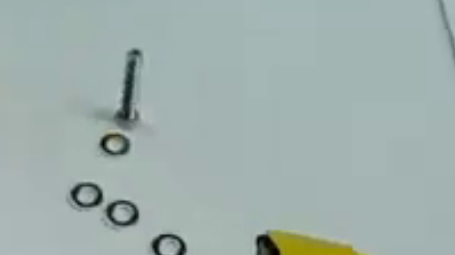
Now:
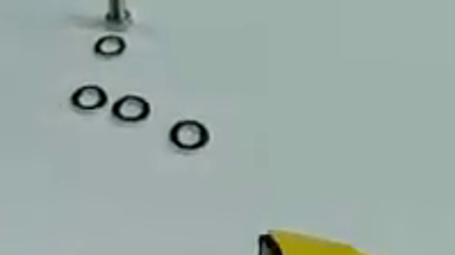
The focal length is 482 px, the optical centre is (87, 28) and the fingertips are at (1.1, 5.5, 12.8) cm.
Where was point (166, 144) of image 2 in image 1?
[148, 253]
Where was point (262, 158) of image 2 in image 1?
out of view
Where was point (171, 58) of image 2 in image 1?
[170, 161]
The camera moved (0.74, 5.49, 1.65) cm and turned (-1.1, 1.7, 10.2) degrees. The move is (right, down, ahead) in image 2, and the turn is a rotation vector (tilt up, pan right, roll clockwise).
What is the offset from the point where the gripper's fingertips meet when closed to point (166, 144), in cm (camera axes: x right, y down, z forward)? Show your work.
Same point in image 1: (148, 253)
Lens distortion: too large to triangulate
Estimated depth: about 22.9 cm
Right of the camera: about 3.9 cm
Down from the camera: about 5.7 cm
From the fingertips = (right, down, depth) - fingertips = (3.9, 5.7, 22.9) - (1.1, 5.5, 12.8) = (2.8, 0.2, 10.1) cm
Would closing now pinch that exact spot? no
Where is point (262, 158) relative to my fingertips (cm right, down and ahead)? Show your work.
Same point in image 1: out of view, so can't triangulate
Estimated depth: about 21.5 cm
Right of the camera: about 8.4 cm
Down from the camera: about 6.3 cm
From the fingertips = (right, down, depth) - fingertips = (8.4, 6.3, 21.5) - (1.1, 5.5, 12.8) = (7.3, 0.8, 8.7) cm
Would closing now pinch that exact spot? no
